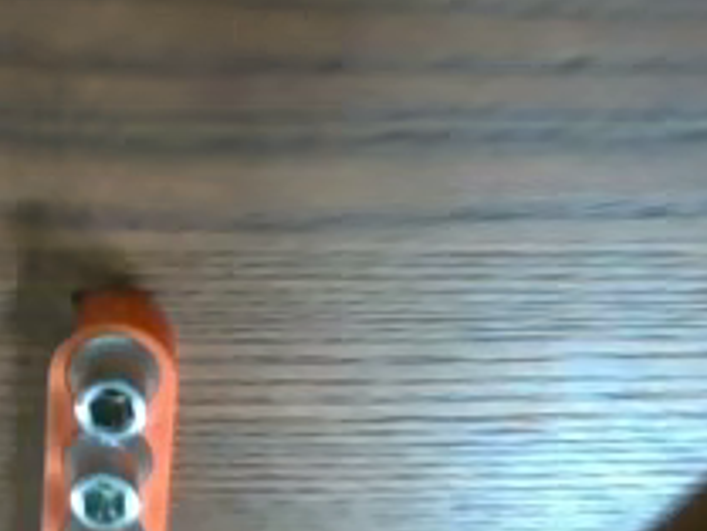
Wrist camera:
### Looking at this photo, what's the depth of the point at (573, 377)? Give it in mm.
156 mm

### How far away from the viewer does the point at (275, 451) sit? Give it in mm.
153 mm

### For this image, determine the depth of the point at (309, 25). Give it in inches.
5.3 in

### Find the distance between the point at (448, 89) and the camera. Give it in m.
0.139 m

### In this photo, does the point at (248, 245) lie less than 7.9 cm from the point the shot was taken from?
No

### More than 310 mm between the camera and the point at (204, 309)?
No

